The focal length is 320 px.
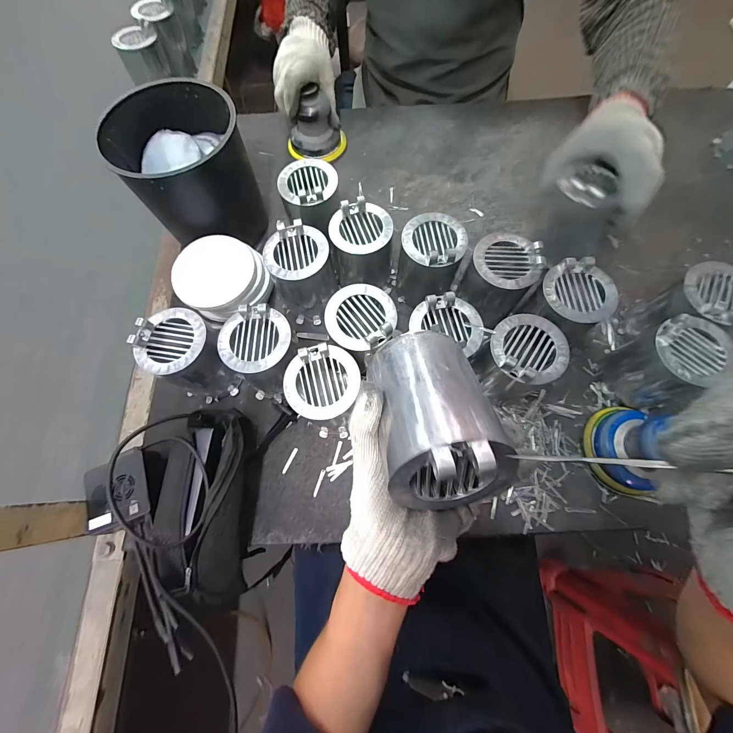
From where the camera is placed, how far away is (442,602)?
43.5 cm

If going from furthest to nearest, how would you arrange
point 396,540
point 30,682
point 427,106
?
point 427,106
point 30,682
point 396,540

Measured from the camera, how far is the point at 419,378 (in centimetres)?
22.6

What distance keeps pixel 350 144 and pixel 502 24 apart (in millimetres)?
351

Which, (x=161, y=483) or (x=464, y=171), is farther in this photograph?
(x=464, y=171)

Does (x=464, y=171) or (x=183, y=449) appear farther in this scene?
(x=464, y=171)

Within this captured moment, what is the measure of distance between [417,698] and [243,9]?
260.2 centimetres

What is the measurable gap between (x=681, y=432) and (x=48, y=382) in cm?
73.8

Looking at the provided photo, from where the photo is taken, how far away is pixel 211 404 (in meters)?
0.471

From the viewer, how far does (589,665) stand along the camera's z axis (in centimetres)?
78.1

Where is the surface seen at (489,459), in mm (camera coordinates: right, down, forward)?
(68, 52, 178)

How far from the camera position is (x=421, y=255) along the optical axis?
0.420 metres

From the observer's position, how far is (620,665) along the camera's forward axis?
0.945 meters

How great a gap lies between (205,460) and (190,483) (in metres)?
0.030

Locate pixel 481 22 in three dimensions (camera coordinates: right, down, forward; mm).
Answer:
(211, -629, 585)

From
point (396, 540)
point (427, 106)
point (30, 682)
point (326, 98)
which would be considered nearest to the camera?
point (396, 540)

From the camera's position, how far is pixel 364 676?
26.4cm

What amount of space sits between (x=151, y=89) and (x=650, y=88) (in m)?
0.681

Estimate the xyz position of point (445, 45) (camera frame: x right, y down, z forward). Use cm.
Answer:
(15.2, -61.5, 61.2)

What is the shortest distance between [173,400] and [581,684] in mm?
1154

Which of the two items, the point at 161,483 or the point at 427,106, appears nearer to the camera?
the point at 161,483

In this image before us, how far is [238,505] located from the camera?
1.200 ft

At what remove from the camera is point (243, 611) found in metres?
1.042
